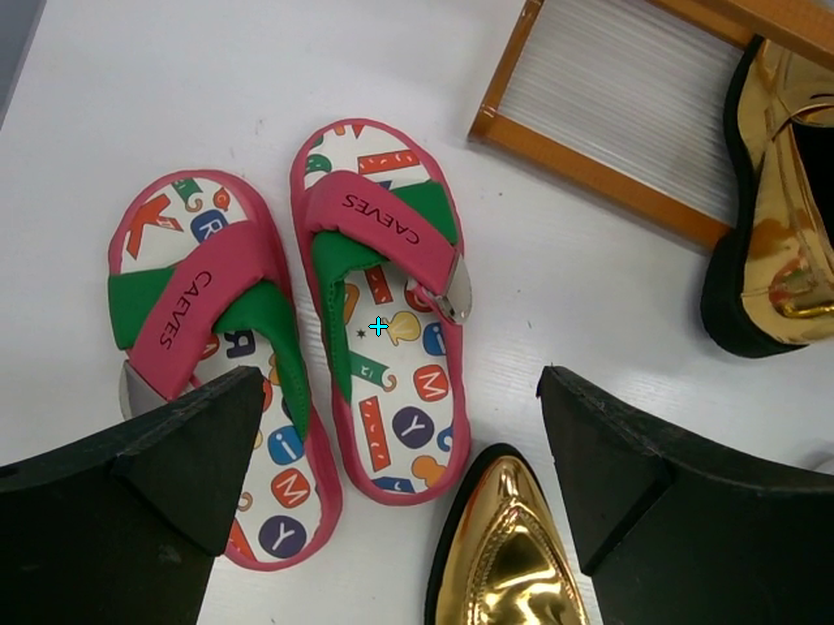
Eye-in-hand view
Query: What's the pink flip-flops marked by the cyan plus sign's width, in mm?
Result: 90
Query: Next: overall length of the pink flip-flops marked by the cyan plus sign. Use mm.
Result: 250
